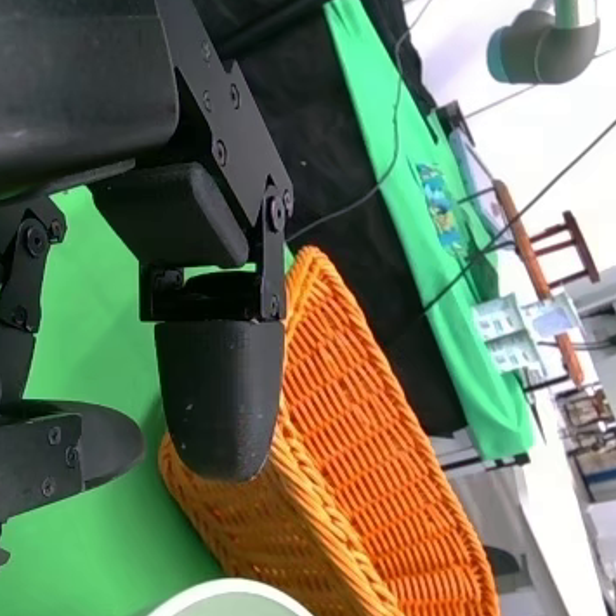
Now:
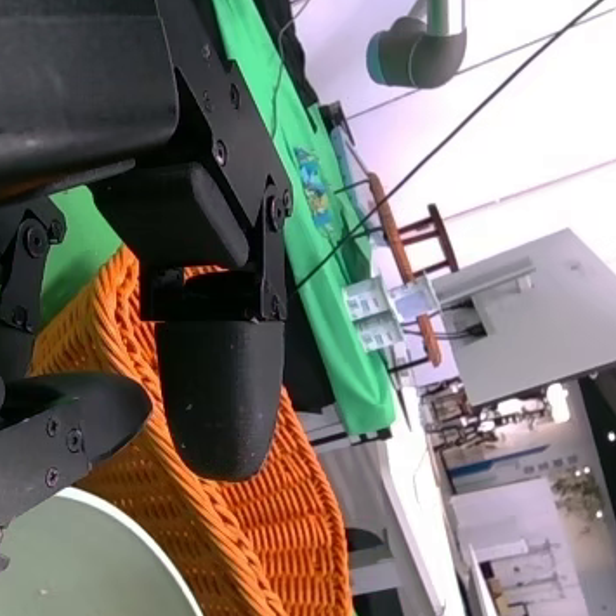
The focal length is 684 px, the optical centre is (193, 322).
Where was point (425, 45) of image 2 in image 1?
[553, 39]
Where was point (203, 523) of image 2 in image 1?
[363, 604]
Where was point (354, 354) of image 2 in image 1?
[487, 376]
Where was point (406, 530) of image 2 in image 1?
[548, 557]
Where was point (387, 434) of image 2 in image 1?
[525, 459]
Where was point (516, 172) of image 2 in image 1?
out of view
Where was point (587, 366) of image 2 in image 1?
out of view
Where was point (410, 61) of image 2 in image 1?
[536, 57]
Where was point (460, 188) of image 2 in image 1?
[594, 183]
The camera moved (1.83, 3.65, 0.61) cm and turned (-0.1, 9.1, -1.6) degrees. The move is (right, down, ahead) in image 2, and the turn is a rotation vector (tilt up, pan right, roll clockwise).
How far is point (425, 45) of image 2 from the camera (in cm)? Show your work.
Match in image 1: (553, 39)
Lens distortion: too large to triangulate
Depth by eye ~ 133.0 cm
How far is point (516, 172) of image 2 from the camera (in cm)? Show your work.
Match in image 1: out of view, so can't triangulate
Depth by eye ~ 181.0 cm
